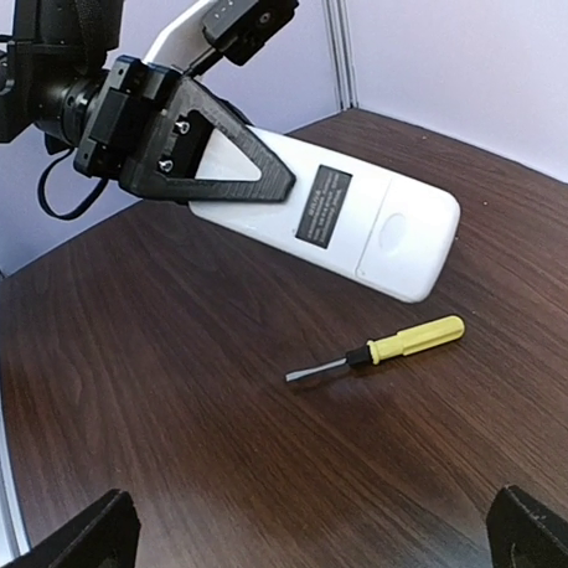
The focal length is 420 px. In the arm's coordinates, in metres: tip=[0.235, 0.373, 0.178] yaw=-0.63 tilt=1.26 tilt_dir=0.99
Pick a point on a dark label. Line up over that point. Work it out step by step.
Dark label: pixel (330, 186)
Going straight down, the gripper lands: below the picture
Offset right in the picture: about 0.012 m
Offset up in the picture: about 0.142 m
Picture right, in the arm's axes = (cos(yaw), sin(yaw)) = (cos(-0.63), sin(-0.63)) = (0.808, -0.589)
Picture up, in the arm's axes = (-sin(yaw), cos(yaw)) = (0.589, 0.808)
Move = offset right * picture right + offset up * picture up = 0.012 * (0.808, -0.589) + 0.142 * (0.589, 0.808) = (0.093, 0.108) m
Target = tip + move = (0.235, 0.373) + (0.093, 0.108) = (0.328, 0.481) m
Distance to move = sqrt(0.093^2 + 0.108^2) = 0.143 m
Lined up already (within 0.02 m)? 0.143 >= 0.02, so no
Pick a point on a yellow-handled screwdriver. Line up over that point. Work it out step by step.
Yellow-handled screwdriver: pixel (429, 335)
Going straight down, the gripper lands: below the picture
Offset right in the picture: about 0.070 m
Offset up in the picture: about 0.186 m
Picture right, in the arm's axes = (cos(yaw), sin(yaw)) = (cos(-0.63), sin(-0.63)) = (0.808, -0.589)
Picture up, in the arm's axes = (-sin(yaw), cos(yaw)) = (0.589, 0.808)
Move = offset right * picture right + offset up * picture up = 0.070 * (0.808, -0.589) + 0.186 * (0.589, 0.808) = (0.166, 0.109) m
Target = tip + move = (0.235, 0.373) + (0.166, 0.109) = (0.401, 0.482) m
Distance to move = sqrt(0.166^2 + 0.109^2) = 0.199 m
Lined up already (within 0.02 m)? 0.199 >= 0.02, so no
